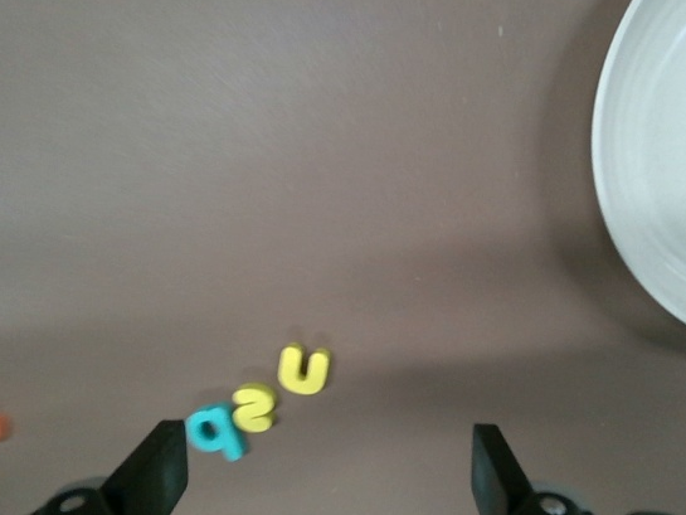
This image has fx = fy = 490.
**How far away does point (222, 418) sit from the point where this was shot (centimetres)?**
Approx. 25.8 centimetres

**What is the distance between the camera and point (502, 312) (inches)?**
Approx. 9.3 inches

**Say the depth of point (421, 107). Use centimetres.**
Approx. 22.4 centimetres

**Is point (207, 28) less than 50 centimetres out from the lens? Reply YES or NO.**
YES

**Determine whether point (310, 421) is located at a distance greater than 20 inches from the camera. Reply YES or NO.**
NO

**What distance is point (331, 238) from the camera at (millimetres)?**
Approx. 242 millimetres

